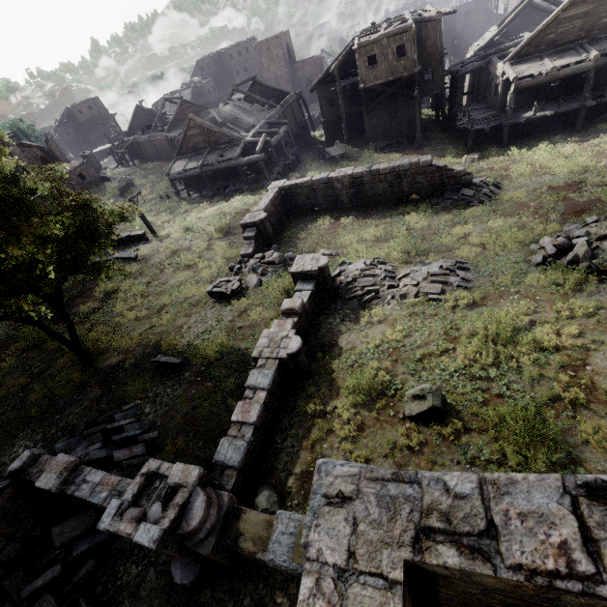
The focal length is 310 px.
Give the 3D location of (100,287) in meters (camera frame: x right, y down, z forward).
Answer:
(-12.44, -0.99, 18.87)

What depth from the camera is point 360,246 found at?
56.1 feet

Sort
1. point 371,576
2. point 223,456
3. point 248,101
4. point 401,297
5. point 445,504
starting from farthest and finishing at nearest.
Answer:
point 248,101
point 401,297
point 223,456
point 445,504
point 371,576

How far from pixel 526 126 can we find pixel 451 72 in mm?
9032

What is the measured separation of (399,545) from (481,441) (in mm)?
5937

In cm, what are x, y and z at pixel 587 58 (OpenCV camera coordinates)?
(1860, -1608, 2043)

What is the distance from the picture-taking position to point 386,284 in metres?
13.6

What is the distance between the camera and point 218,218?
22969 millimetres

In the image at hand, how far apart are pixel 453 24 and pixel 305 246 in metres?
57.8

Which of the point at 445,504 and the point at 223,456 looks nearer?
the point at 445,504

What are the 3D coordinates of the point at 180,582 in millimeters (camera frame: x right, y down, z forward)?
(-2515, 5687, 6273)

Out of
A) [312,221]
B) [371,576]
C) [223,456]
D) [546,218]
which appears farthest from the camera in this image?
[312,221]

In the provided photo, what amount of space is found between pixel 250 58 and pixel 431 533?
271 ft

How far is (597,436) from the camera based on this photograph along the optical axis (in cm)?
643

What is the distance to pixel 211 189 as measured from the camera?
103 feet

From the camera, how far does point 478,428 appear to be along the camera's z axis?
735 centimetres

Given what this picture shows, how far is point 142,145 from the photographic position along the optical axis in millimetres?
46152

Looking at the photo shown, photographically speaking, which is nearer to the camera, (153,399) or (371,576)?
(371,576)

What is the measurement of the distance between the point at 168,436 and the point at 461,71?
35192 millimetres

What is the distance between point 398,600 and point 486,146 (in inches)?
1222

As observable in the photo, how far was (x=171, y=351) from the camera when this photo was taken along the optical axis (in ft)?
44.3

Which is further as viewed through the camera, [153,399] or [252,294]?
[252,294]

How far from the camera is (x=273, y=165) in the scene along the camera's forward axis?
29455 millimetres
